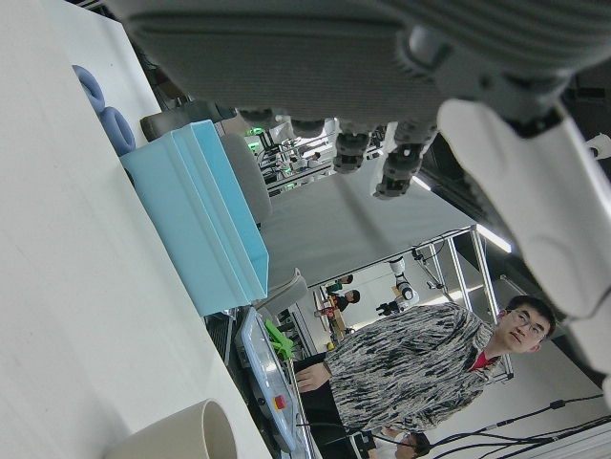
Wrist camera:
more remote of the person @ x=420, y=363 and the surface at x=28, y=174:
person @ x=420, y=363
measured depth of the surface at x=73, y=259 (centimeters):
46.8
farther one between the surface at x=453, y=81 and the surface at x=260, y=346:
surface at x=260, y=346
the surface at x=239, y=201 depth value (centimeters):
97.3
